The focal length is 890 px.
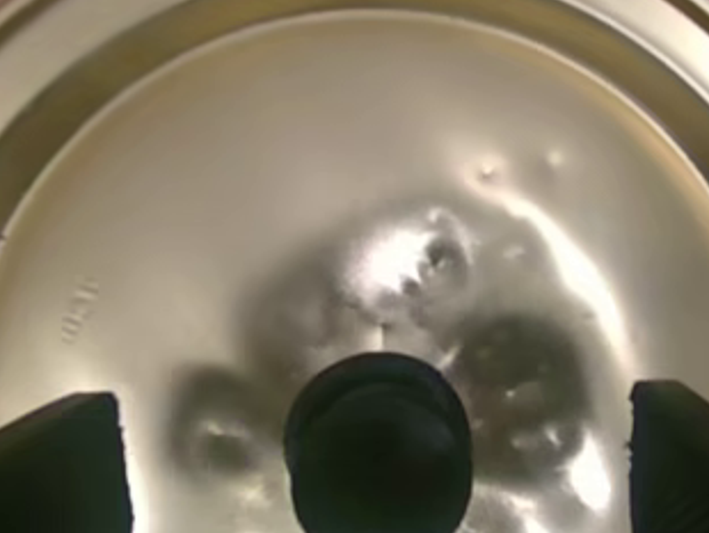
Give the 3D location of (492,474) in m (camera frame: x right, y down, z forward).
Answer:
(0.022, 0.032, 0.138)

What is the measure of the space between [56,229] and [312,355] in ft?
0.150

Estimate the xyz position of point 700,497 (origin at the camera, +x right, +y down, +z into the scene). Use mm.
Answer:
(37, 25, 91)

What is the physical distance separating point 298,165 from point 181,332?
1.24 inches

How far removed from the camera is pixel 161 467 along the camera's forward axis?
0.143 m

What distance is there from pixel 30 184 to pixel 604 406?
97 millimetres

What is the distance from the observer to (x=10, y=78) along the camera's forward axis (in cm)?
13.9

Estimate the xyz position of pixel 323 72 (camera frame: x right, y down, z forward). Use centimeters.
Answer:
(-0.5, -3.1, 14.3)

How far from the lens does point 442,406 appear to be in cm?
12.0

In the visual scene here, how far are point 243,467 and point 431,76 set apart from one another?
6.8cm

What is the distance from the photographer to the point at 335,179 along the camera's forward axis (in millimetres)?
142

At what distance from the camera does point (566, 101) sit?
0.142 m

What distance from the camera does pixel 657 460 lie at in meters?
0.106

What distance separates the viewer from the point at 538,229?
0.140 m

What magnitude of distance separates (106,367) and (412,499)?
57 millimetres

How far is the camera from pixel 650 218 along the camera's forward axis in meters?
0.141

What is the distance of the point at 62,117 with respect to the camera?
5.65 inches
